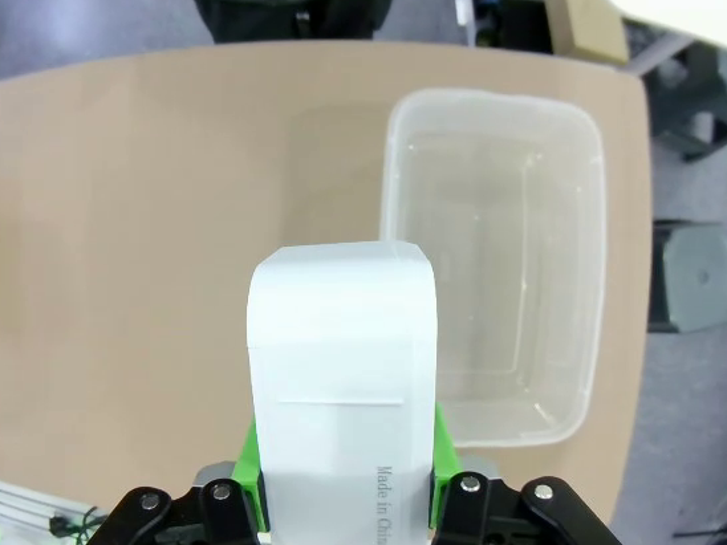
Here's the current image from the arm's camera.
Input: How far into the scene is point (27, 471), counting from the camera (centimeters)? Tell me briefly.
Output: From the lens, point (27, 471) is about 53.7 cm away.
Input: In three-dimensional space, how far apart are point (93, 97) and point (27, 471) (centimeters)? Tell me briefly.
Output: The actual distance between point (93, 97) and point (27, 471) is close to 53.0 cm.
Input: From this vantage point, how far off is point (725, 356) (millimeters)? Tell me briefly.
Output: Point (725, 356) has a depth from the camera of 1436 mm.
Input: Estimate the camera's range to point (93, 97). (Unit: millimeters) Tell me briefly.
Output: Relative to the camera, point (93, 97) sits at a depth of 521 mm.
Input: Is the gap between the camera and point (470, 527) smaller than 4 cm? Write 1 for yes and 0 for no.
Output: 0
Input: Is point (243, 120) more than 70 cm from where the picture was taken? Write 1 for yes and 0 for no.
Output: 0
